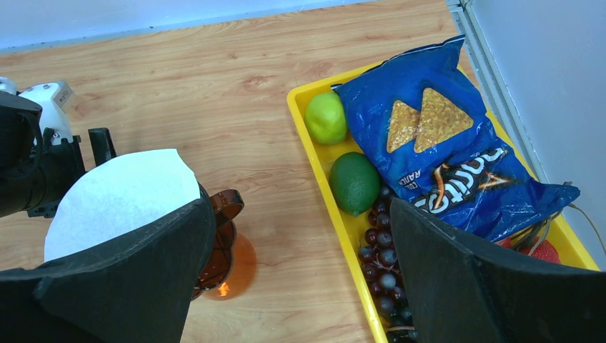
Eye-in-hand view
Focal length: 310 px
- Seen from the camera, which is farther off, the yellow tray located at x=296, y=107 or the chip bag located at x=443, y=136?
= yellow tray
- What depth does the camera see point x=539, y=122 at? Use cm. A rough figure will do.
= 47
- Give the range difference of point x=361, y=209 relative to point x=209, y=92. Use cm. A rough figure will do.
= -15
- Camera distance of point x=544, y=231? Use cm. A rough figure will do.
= 32
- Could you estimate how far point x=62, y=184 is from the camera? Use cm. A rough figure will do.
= 34
